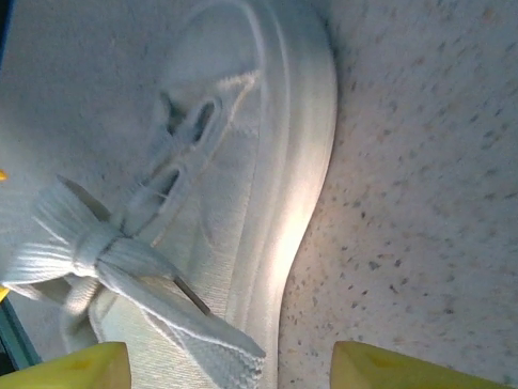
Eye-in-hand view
[request] Which side of the image would the shoe move toward on its way to the knot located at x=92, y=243, the left or the right?
[reply] left
[request] Would a 100 millimetres advance along the gripper axis move the fingertips beyond the level of the shoe?
[reply] Yep.
